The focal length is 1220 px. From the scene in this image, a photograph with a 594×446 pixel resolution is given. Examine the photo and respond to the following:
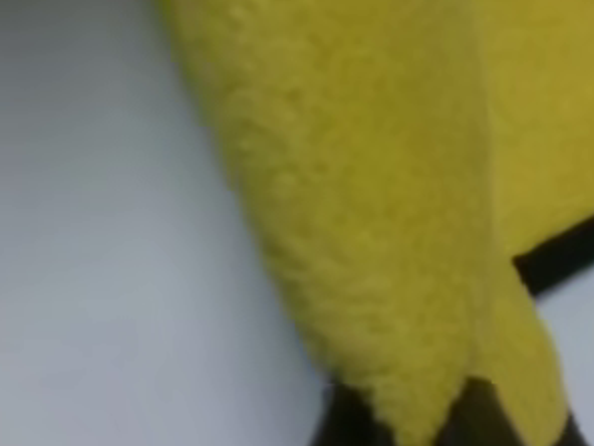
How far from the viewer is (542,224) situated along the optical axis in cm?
22.7

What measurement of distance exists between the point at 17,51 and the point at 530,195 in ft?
0.319

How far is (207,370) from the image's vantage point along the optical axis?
0.786 ft

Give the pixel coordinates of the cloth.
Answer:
(322,37)

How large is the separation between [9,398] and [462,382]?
143 mm

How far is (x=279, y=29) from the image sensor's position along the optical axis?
0.382 ft

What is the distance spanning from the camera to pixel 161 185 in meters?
0.231

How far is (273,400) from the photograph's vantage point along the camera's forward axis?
24.2cm

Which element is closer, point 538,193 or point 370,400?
point 370,400

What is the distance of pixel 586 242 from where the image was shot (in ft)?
0.758

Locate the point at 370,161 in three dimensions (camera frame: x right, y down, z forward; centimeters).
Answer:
(0.7, -0.6, 11.7)

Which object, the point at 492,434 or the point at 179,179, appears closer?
the point at 492,434

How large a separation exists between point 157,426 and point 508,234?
7.8 centimetres

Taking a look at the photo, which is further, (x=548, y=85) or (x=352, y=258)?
(x=548, y=85)

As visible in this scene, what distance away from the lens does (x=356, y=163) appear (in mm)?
116

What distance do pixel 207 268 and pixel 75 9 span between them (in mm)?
54

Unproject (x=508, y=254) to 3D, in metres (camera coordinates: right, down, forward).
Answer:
(0.040, 0.006, 0.227)

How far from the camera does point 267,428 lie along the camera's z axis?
0.243 metres
